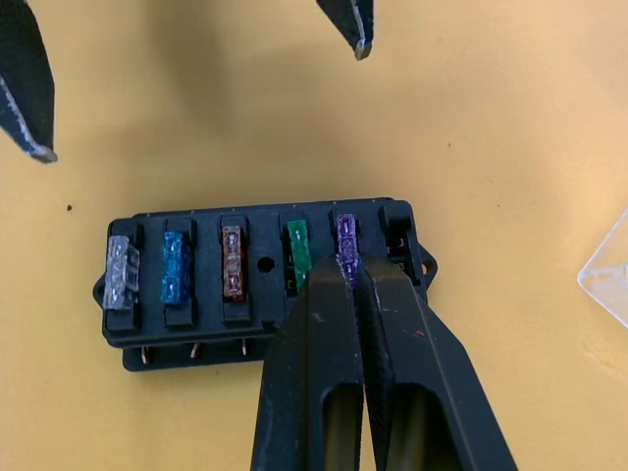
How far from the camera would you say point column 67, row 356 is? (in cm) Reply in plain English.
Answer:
From where the picture was taken, point column 67, row 356 is about 12.3 cm away.
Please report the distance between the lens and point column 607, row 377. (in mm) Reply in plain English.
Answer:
Relative to the camera, point column 607, row 377 sits at a depth of 132 mm.
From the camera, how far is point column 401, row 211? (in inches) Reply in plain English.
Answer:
The depth of point column 401, row 211 is 4.8 in.
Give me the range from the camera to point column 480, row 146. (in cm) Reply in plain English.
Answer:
Relative to the camera, point column 480, row 146 sits at a depth of 15.5 cm.
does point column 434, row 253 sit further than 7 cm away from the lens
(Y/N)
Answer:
Y.
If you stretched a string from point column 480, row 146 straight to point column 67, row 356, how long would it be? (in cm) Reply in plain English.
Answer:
The distance separating point column 480, row 146 and point column 67, row 356 is roughly 16.7 cm.
